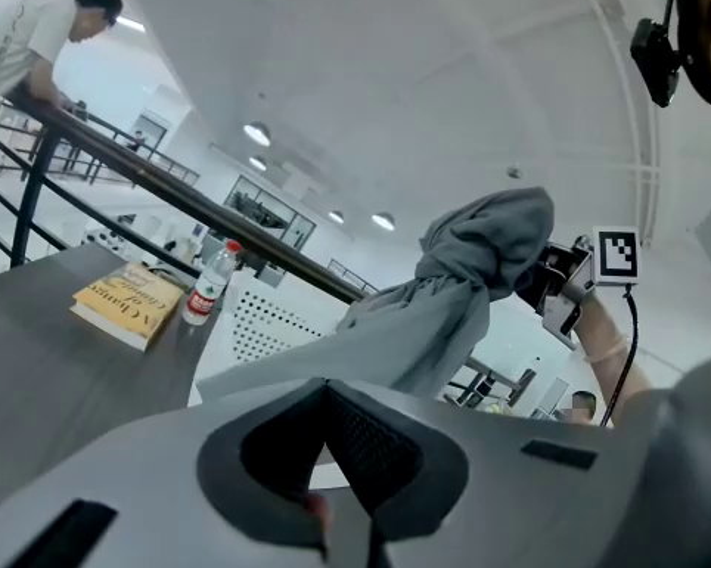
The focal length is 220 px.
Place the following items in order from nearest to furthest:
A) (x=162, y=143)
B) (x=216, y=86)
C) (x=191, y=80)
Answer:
(x=191, y=80) → (x=216, y=86) → (x=162, y=143)

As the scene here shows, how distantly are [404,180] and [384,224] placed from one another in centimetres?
106.4

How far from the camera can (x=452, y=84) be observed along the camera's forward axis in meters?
2.11

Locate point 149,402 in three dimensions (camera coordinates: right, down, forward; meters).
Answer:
(-0.292, 0.182, 0.226)

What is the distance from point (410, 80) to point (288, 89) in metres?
2.27

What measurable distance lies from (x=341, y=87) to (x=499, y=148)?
2.56 meters

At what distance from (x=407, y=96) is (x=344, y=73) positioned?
39.60 inches

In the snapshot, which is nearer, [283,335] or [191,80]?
[283,335]

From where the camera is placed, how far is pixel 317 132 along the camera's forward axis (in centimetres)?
414.5

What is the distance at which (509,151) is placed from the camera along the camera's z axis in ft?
8.40

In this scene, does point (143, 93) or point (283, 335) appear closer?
point (283, 335)

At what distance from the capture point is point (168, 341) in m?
0.35

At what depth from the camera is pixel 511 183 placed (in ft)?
10.12

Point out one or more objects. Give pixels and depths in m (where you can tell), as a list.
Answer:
- basket (269, 325): 0.399 m
- garment (468, 266)

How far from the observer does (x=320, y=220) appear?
6170 mm

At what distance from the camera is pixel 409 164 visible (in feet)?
13.16

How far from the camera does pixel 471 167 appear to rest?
3.27 meters

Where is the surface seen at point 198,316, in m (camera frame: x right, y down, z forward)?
(-0.370, 0.083, 0.451)
